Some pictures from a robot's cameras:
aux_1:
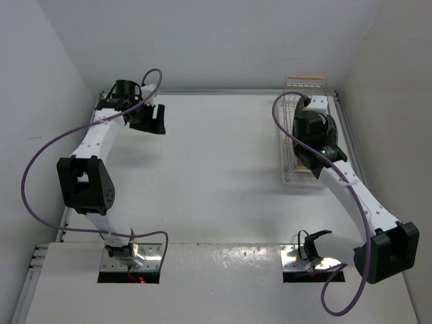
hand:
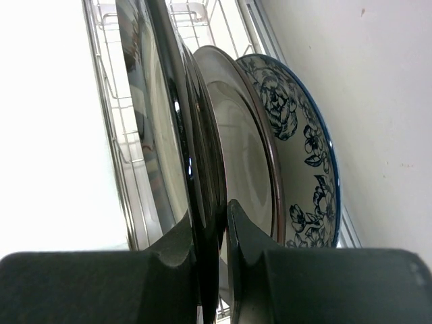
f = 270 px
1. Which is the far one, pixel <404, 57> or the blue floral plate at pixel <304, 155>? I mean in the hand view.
Pixel <404, 57>
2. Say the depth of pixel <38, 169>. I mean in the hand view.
~0.340 m
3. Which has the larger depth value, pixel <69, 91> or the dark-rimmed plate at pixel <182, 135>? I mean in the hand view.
Pixel <69, 91>
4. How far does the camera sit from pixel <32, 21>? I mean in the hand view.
~0.388 m
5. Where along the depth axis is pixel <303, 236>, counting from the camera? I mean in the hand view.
~0.224 m
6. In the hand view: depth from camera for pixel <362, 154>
~0.423 m
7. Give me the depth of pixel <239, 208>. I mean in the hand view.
~0.124 m
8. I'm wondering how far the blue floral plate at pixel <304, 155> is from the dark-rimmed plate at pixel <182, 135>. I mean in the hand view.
~0.141 m
